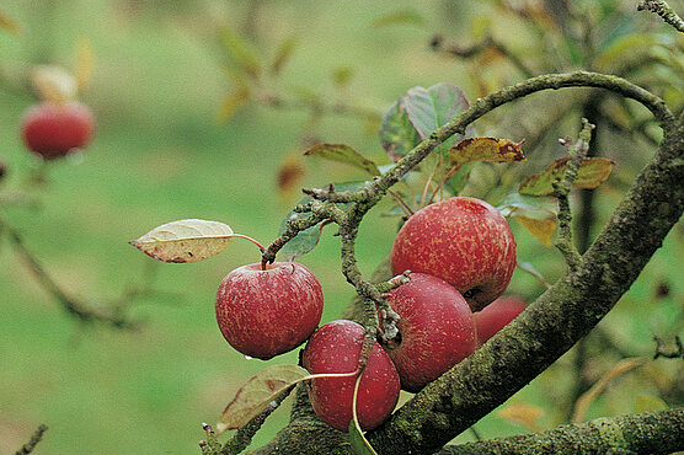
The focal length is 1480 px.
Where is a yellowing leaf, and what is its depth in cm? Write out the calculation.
Pixel: (185, 240)
Edges: (131, 245), (235, 234)
Size in the image = √((235 − 131)² + (245 − 234)²) = 105 px
Physical size ≈ 6.3 cm
Depth = focal length × physical size / size in the image = 1480 × 6.3 / 105 = 88.8 cm
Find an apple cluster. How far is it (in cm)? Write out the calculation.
Pixel: (418, 296)
Edges: (244, 353), (513, 265)
Size in the image = √((513 − 244)² + (353 − 265)²) = 283 px
Physical size ≈ 16.8 cm
Depth = focal length × physical size / size in the image = 1480 × 16.8 / 283 = 87.9 cm
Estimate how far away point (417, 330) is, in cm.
87.4
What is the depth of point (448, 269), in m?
0.90
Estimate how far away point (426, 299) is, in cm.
86.9
